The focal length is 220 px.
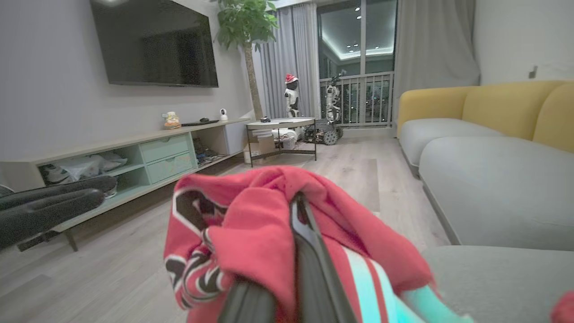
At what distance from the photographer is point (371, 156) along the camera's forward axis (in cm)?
249.3

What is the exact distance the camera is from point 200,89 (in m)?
2.438

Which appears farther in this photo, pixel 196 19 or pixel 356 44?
pixel 356 44

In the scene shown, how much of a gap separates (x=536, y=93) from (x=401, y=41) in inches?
89.14

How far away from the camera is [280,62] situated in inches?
144.56

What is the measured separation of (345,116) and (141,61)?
3.126 metres

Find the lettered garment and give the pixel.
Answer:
(251, 224)

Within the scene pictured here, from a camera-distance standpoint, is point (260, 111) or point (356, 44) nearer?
point (260, 111)

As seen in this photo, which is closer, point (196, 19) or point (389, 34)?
point (196, 19)

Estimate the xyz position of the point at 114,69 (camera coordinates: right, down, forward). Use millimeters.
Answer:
(-1222, -656, 1564)

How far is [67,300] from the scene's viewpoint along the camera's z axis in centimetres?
84.3

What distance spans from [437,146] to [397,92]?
2.340m

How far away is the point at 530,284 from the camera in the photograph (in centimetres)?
32.5

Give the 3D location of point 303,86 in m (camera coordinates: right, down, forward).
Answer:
(0.289, -1.270, 3.795)

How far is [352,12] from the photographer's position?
3.512 m

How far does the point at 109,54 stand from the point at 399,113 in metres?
2.909

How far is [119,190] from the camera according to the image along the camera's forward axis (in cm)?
151.8

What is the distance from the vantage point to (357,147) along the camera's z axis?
9.745ft
